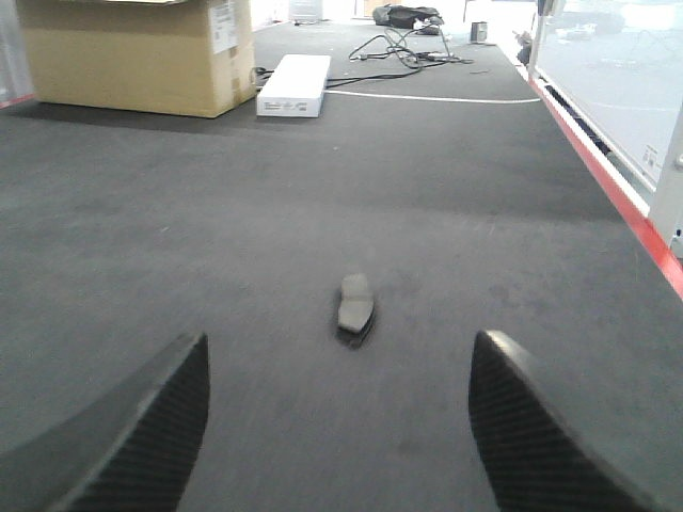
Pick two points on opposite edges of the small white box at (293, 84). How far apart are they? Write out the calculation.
True size ≈ 14.8 cm
Endpoints: (265, 84), (325, 86)
Size in pixels = √((325 − 265)² + (86 − 84)²) = 60 px
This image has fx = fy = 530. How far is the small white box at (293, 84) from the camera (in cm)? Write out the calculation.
Distance from the camera = focal length × true size ÷ size in pixels = 530 × 14.8 ÷ 60 = 130.7 cm
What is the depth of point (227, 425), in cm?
40.5
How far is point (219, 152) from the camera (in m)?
0.981
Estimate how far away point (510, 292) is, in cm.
57.6
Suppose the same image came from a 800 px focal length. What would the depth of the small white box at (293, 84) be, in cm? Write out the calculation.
Distance from the camera = focal length × true size ÷ size in pixels = 800 × 14.8 ÷ 60 = 197.3 cm
